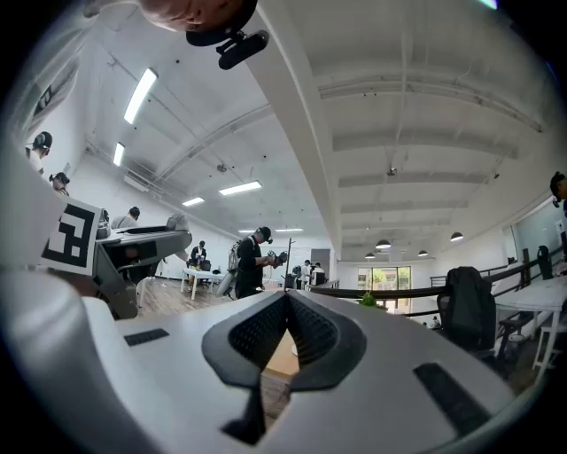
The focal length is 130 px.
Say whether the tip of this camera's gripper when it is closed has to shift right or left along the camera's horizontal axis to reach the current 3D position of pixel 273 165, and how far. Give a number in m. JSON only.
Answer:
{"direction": "left", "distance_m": 0.335}

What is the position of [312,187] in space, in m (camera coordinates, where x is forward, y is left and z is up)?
(1.623, -0.324, 0.483)

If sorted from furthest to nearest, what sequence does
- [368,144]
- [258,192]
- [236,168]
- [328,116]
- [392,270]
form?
[392,270]
[258,192]
[236,168]
[368,144]
[328,116]

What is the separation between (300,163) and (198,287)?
18.901ft

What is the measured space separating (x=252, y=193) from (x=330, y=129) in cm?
336.5

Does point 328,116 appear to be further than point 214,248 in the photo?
No

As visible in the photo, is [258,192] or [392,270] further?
[392,270]

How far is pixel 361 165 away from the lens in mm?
2974

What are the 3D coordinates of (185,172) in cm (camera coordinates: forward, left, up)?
(368.5, 334.7, 179.1)

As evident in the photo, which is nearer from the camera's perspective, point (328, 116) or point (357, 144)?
point (328, 116)

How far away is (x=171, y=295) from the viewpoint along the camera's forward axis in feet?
8.98

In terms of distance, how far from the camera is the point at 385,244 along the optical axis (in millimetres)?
3983

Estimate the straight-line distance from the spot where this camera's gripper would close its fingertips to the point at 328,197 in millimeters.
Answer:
1840

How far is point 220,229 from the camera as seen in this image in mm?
6603

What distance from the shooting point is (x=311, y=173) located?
1.38 meters

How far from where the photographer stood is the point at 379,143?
2.21 metres

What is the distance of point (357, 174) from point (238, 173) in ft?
11.13

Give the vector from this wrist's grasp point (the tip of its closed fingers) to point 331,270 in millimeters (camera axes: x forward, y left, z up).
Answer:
(5562, -2033, -1897)

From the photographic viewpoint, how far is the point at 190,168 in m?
3.55

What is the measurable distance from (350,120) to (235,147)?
8.347ft

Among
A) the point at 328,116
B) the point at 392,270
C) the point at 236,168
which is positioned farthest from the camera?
the point at 392,270

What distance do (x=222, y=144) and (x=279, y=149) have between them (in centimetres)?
134.8

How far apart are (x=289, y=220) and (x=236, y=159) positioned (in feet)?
13.14

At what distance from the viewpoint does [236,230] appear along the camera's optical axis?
24.069ft

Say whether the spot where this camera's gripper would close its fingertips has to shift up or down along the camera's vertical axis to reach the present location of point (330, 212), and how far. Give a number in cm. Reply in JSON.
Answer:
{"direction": "up", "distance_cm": 29.0}

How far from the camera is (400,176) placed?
297.1 cm

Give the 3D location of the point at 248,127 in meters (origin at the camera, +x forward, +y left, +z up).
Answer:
(2.116, 0.701, 1.837)
